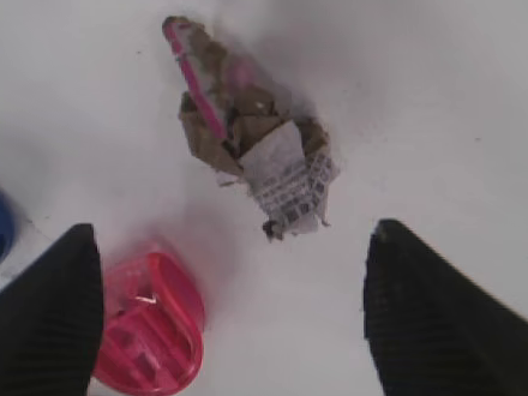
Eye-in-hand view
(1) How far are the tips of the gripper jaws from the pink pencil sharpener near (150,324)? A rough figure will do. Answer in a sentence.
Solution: The distance from the fingertips to the pink pencil sharpener near (150,324) is 3 in.
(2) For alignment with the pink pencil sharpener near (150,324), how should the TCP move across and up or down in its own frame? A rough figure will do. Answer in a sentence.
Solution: Aligning the claw with the pink pencil sharpener near (150,324) in the gripper frame takes 1 in left and 2 in down.
